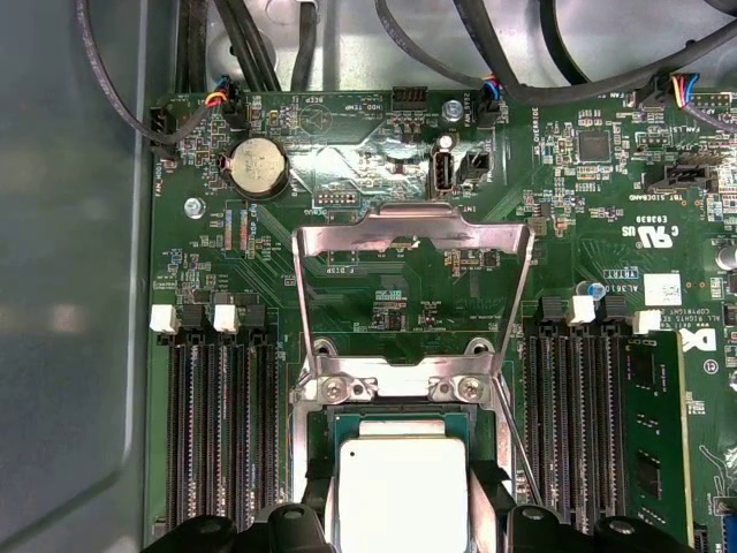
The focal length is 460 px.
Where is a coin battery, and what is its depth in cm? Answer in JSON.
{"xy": [258, 167], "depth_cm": 16.1}
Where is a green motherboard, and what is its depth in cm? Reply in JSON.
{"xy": [380, 305], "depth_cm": 16.3}
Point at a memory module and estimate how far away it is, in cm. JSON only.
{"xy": [652, 427], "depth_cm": 13.9}
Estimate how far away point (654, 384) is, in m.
0.138
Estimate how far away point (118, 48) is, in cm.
14.9
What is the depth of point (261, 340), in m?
0.152
